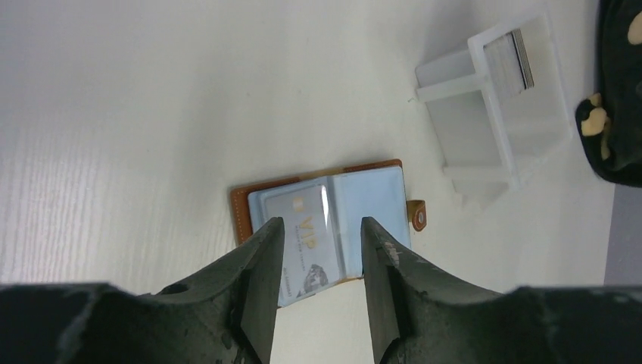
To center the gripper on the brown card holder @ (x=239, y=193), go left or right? left
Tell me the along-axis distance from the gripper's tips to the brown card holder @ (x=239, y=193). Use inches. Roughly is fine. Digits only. 3
